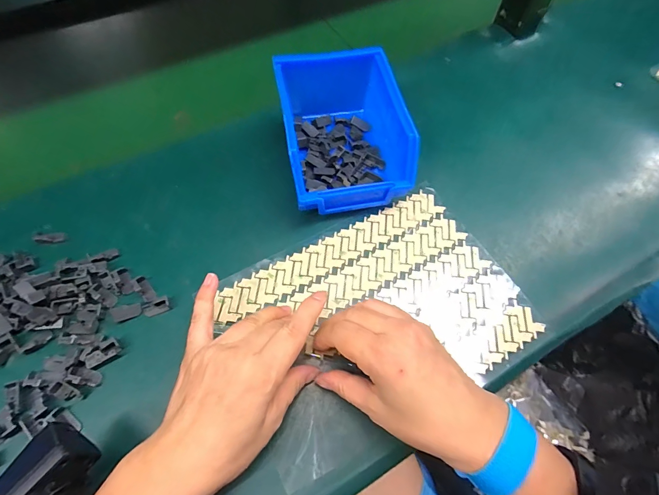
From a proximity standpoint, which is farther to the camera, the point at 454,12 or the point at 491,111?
the point at 454,12

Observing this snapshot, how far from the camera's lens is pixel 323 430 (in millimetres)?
261

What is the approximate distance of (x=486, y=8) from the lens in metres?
0.494

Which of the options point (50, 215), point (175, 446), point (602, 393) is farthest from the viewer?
point (602, 393)

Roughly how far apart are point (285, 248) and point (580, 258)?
27.5 centimetres

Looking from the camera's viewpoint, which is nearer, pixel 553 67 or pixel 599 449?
pixel 553 67

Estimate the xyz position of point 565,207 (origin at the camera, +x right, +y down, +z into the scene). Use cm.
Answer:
(24.3, -4.1, 36.8)

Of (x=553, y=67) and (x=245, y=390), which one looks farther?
(x=553, y=67)

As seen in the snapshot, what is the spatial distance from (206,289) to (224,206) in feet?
0.375

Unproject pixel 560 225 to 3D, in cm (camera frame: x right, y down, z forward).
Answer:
(23.0, -2.2, 35.6)

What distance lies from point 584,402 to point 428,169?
1.679ft

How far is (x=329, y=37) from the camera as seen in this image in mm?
487

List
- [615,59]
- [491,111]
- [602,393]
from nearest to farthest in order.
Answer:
1. [491,111]
2. [615,59]
3. [602,393]

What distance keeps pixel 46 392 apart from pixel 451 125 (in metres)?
0.448

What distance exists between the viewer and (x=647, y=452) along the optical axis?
1.663ft

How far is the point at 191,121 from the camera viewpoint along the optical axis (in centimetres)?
40.3

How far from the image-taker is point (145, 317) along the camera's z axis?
0.294m

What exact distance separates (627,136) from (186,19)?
24.27 inches

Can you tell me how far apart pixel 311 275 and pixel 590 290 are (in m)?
0.249

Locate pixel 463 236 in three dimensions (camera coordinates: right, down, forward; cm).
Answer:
(12.8, -1.0, 33.9)

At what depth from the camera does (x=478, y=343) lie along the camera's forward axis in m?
0.291

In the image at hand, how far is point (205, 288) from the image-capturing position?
0.852 ft

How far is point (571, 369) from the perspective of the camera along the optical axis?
0.590 metres
